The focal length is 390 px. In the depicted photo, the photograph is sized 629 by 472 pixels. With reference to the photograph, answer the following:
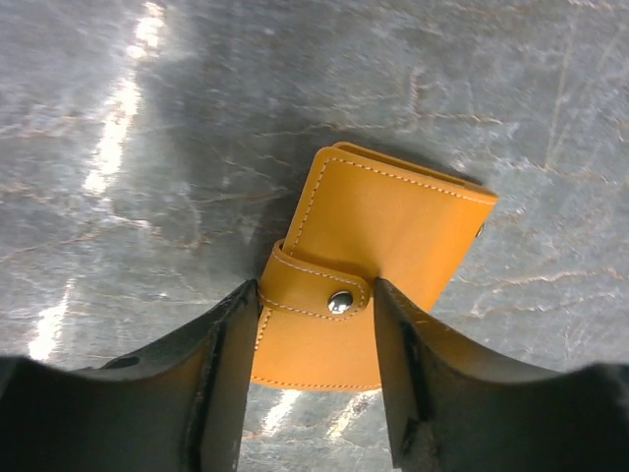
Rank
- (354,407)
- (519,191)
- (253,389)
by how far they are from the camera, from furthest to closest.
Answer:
(354,407)
(253,389)
(519,191)

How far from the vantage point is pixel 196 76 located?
0.371 ft

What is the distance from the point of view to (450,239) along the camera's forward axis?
0.149 meters

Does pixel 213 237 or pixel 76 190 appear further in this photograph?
pixel 213 237

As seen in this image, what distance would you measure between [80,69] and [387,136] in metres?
0.097

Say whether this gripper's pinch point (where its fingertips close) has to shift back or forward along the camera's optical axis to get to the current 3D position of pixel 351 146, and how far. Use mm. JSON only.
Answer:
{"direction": "back", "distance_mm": 18}

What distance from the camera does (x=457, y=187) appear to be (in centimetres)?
14.0

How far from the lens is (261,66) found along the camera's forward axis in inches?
4.57

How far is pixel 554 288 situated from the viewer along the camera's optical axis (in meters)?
0.206

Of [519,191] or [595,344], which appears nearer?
[519,191]

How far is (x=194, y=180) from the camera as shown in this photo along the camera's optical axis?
0.425 ft

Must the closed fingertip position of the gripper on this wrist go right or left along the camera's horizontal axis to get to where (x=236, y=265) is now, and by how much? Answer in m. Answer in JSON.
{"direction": "left", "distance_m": 0.031}

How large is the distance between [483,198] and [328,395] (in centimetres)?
13.2

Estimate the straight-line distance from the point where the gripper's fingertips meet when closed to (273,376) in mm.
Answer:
45

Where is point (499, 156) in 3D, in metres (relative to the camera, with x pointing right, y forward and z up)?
(0.072, 0.154, 0.032)

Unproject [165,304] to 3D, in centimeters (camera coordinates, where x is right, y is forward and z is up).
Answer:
(-6.2, 15.3, -2.7)

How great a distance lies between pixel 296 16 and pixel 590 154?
13.7 centimetres

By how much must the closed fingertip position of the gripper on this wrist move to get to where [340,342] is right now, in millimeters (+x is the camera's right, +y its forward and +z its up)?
(10, 11, -24)

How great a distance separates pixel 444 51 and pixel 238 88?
0.226 ft

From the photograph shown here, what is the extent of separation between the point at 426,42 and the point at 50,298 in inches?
6.25

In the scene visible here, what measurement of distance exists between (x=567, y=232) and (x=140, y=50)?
0.194 metres

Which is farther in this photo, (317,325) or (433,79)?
(317,325)

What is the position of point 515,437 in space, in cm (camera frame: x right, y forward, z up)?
(2.4, 4.8, -2.5)

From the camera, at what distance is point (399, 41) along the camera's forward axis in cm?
12.1

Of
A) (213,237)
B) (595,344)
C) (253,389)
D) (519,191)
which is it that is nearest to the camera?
(213,237)

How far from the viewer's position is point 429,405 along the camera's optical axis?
0.236ft

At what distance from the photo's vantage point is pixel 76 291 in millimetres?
141
